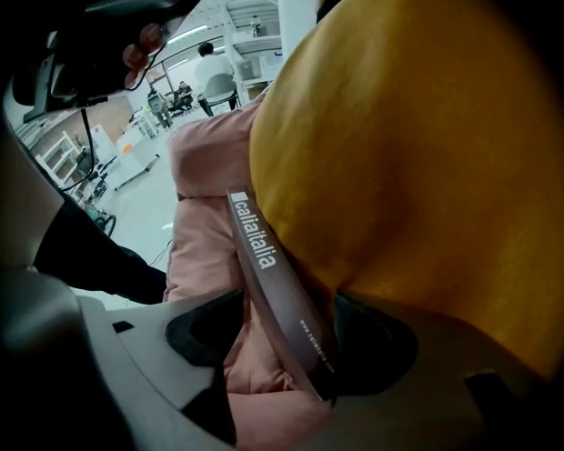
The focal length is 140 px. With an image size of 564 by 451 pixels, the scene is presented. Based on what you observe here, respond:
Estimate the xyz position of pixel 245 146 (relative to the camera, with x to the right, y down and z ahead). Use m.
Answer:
(-0.068, -0.142, 0.226)

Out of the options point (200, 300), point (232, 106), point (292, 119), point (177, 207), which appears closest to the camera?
point (200, 300)

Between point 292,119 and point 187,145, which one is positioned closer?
point 292,119

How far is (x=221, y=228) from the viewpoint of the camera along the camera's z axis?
280mm

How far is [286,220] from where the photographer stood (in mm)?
118

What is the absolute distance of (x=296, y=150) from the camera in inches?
3.41

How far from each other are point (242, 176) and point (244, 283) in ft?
0.69

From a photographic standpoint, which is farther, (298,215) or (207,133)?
(207,133)

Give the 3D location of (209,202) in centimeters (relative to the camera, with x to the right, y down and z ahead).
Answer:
(-16.5, -5.3, 29.2)

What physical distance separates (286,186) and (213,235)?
8.99 inches

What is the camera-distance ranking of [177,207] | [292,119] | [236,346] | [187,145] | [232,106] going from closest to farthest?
[292,119], [236,346], [187,145], [177,207], [232,106]

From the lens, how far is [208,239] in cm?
26.9

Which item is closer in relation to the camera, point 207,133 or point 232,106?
point 207,133

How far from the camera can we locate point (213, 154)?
9.08 inches

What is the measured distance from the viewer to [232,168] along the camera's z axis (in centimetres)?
25.0

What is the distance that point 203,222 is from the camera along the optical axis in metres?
0.28

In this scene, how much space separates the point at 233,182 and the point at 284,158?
0.20 m

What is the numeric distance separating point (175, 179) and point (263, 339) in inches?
14.94

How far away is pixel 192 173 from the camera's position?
0.25m

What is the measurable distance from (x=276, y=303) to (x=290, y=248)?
50mm

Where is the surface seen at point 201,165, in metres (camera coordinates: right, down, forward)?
(-0.163, -0.120, 0.244)

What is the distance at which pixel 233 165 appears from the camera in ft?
0.80
